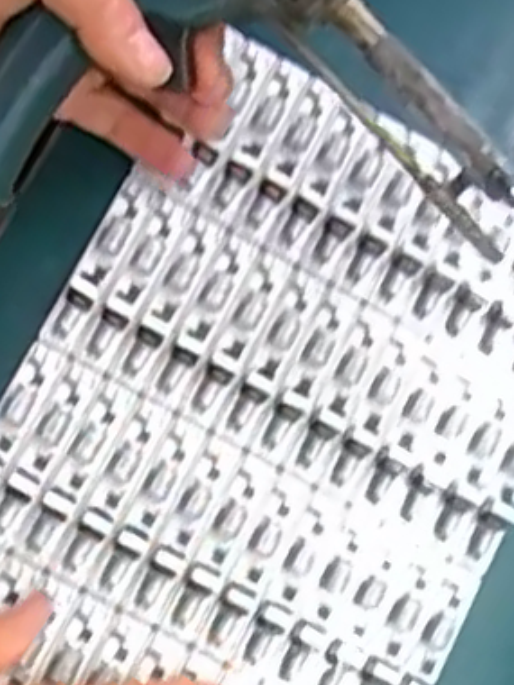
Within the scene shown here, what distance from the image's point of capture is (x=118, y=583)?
0.403 m

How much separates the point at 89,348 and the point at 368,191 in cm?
12.9

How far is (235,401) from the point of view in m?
0.427

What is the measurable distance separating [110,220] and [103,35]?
82 mm

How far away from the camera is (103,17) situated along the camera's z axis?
37.3cm

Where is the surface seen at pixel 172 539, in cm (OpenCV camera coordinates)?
(-3.2, 7.4, 41.2)

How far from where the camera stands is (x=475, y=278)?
456 mm

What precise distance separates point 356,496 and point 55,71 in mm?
191

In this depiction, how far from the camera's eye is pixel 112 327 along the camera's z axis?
42.4 cm

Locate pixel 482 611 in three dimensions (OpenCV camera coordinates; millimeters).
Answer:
(88, 105, 433)

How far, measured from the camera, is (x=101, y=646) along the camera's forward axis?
0.398 meters

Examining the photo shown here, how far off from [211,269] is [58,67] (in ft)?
0.310

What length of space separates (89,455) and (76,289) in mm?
62

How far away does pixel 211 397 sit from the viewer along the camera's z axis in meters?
0.426

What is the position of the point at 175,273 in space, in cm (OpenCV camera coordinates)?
(-3.2, -2.6, 44.0)

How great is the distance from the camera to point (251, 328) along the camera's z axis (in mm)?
439

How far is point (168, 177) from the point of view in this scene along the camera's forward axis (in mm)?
444
